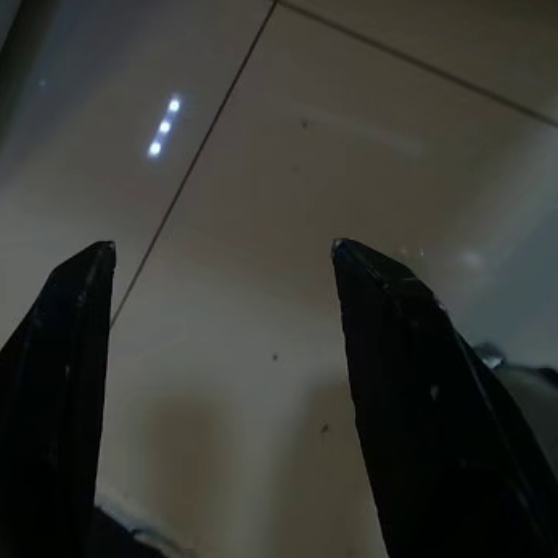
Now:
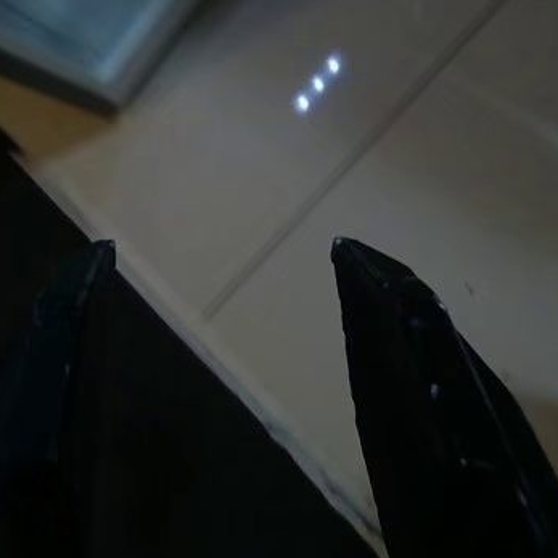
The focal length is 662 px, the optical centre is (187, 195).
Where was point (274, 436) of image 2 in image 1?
[139, 538]
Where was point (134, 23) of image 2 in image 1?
out of view
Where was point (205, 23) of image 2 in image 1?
out of view
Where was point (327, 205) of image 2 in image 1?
[132, 306]
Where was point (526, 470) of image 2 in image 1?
on the gripper
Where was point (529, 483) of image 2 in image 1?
on the gripper
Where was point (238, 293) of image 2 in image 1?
hidden
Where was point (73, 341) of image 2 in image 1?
on the gripper
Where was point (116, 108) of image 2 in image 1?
out of view
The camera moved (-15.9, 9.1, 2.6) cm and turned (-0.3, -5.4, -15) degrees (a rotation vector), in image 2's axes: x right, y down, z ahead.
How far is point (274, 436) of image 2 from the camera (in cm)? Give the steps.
Match in image 1: (139, 538)
Lens distortion: small
Corrected for the turn = (139, 538) rotated by (0.3, 5.4, 15) degrees = (115, 515)
Disparity in x = 115 - 274 = -159 px
Pixels from centre = 115 - 187 = -72 px
Depth = (focal length * move right - pixels from centre * move ahead) / disparity = (662 * (-15.9) - (-72) * 2.6) / (-159) = (-10525.8 - (-187.2)) / (-159) = -10338.6 / (-159) = 65.0 cm
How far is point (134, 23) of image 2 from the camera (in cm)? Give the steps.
Match in image 1: out of view, so can't triangulate
Depth: about 68.2 cm
